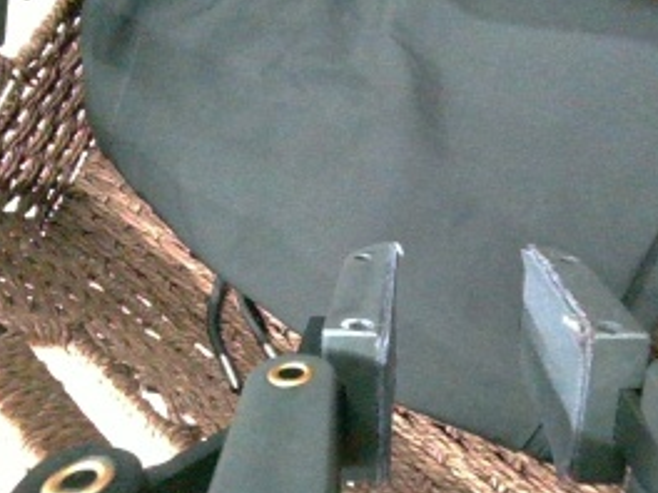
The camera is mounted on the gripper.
**Question:** So how far away from us is point column 412, row 436 in this picture? Round it. Write numbers in words.
**Answer:** Twenty-two centimetres

**Question:** Quick one: depth of point column 61, row 255? Round it. Write numbers in words.
**Answer:** Thirty-four centimetres

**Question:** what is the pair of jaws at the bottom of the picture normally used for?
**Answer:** they're used for gripping and holding things.

**Question:** Tell me: point column 113, row 262 or point column 8, row 302, which is nearer the camera?
**Answer:** Point column 8, row 302

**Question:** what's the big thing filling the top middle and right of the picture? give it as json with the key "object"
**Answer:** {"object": "dark grey-green fabric"}

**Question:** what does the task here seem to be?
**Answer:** grabbing the fabric off the woven surface

**Question:** camera distance: point column 85, row 11 less than the cloth at column 414, row 110?
**Answer:** No

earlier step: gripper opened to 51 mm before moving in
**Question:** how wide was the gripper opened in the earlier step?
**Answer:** it was opened to 51 mm.

